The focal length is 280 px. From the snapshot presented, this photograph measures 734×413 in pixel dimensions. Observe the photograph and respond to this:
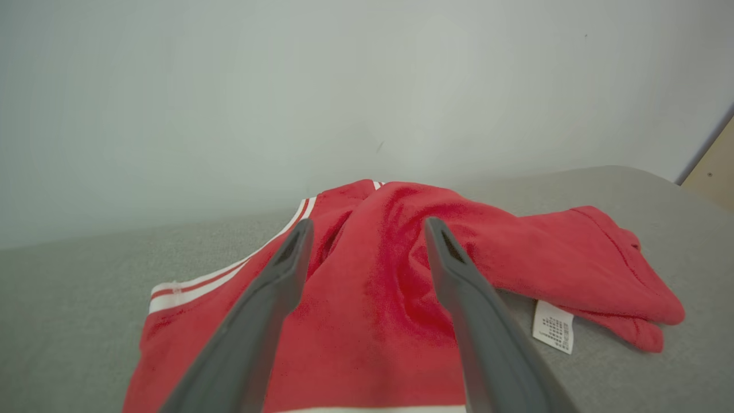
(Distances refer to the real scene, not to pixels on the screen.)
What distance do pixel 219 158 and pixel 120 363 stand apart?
10.83 inches

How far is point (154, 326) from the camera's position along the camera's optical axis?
161 millimetres

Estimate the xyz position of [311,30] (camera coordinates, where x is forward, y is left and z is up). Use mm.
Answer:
(334, 63, 199)

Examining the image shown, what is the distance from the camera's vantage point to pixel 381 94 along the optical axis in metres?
0.413

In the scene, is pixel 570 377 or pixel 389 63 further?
pixel 389 63

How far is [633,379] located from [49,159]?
0.558 m

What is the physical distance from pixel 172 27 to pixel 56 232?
292mm

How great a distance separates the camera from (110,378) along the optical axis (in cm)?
13.3

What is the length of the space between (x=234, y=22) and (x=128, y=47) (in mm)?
108

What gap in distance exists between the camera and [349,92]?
394 mm

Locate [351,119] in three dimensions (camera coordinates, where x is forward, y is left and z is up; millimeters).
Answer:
(415, 20, 116)

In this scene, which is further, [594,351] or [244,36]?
[244,36]

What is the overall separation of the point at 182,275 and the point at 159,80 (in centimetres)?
23.1

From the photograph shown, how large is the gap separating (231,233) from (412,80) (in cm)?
32.8

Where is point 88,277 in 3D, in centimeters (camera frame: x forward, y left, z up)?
(18.5, 18.8, -5.5)

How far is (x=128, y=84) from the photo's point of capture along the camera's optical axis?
29.1 cm

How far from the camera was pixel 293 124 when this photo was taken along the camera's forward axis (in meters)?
0.385

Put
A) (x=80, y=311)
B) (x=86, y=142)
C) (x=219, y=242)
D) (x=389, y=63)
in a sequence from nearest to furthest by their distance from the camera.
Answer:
(x=80, y=311)
(x=219, y=242)
(x=86, y=142)
(x=389, y=63)

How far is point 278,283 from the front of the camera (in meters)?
0.076

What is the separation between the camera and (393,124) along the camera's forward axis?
1.475ft

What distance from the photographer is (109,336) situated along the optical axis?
0.151m

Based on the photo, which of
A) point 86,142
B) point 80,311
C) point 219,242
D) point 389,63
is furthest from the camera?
point 389,63

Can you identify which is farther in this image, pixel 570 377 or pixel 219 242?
pixel 219 242
